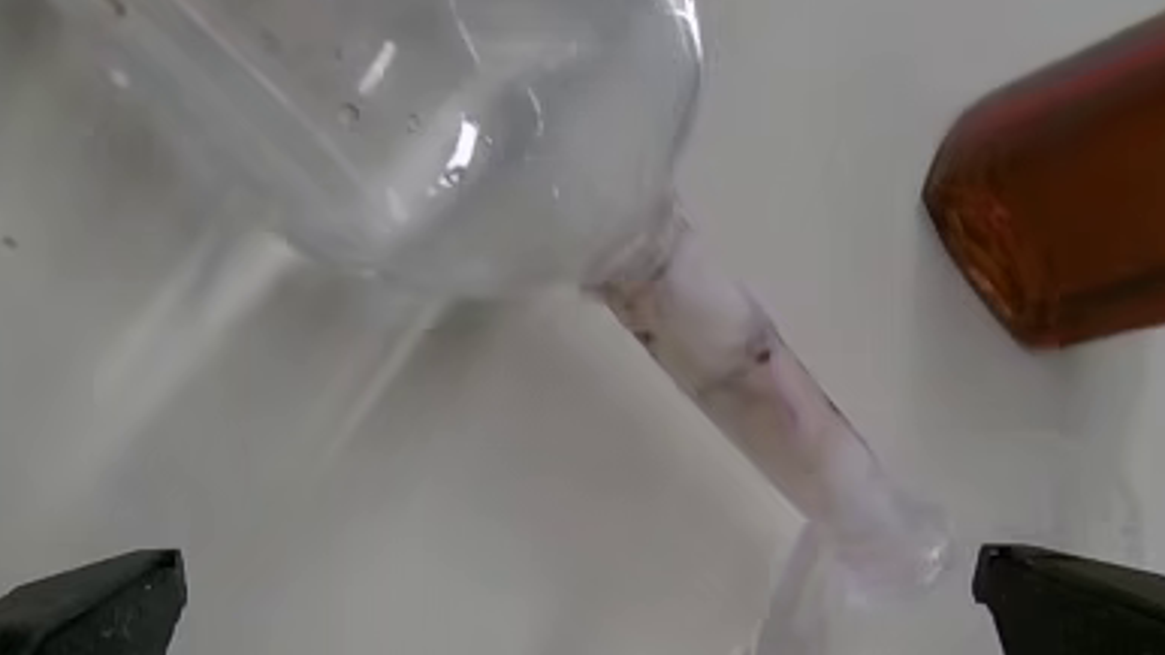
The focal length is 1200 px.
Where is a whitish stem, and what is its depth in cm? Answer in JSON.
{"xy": [692, 315], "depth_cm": 17.4}
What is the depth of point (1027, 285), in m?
0.258
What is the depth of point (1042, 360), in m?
0.296
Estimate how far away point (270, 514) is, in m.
0.170
